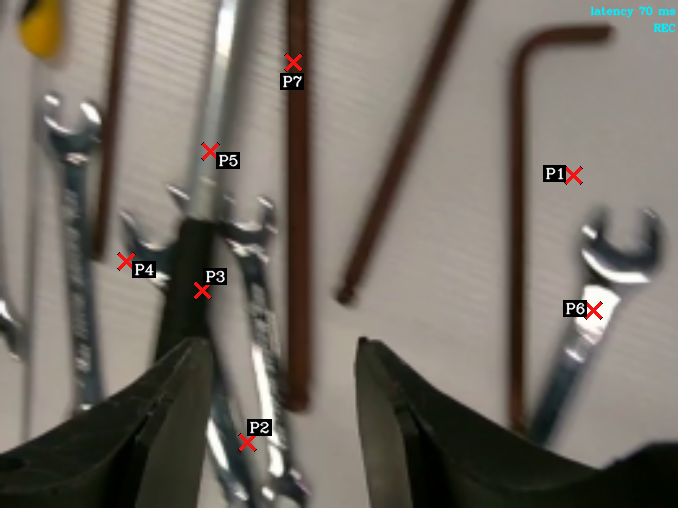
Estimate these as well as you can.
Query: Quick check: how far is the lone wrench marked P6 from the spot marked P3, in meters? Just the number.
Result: 0.138
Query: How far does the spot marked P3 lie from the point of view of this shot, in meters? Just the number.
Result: 0.206
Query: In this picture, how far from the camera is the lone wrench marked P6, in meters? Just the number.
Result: 0.228
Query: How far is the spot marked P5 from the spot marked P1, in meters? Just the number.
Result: 0.127
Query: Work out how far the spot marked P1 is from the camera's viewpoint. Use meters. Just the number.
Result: 0.225
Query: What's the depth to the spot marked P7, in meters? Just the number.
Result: 0.213
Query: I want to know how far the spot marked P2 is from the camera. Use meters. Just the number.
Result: 0.226
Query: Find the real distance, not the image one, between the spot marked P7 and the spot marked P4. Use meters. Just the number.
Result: 0.092
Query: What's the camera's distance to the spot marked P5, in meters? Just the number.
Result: 0.209
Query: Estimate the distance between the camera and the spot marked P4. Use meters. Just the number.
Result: 0.220
